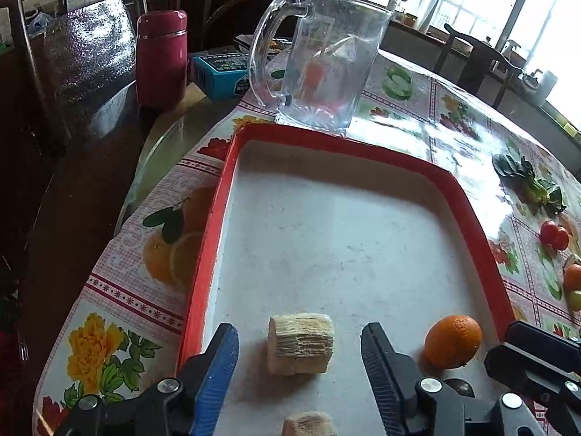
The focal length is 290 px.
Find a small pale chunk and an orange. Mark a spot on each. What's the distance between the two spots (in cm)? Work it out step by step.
Small pale chunk: pixel (301, 339), depth ≈ 12.7 cm
Orange: pixel (452, 341), depth ≈ 14.1 cm
Offset across the image ≈ 8.6 cm
Depth offset = 14.1 - 12.7 = 1.4 cm
Straight-line distance = √(offset across the image² + depth offset²) = √(8.6² + 1.4²) = 8.7 cm
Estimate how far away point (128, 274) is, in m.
0.152
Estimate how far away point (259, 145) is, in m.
0.224
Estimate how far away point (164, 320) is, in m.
0.143
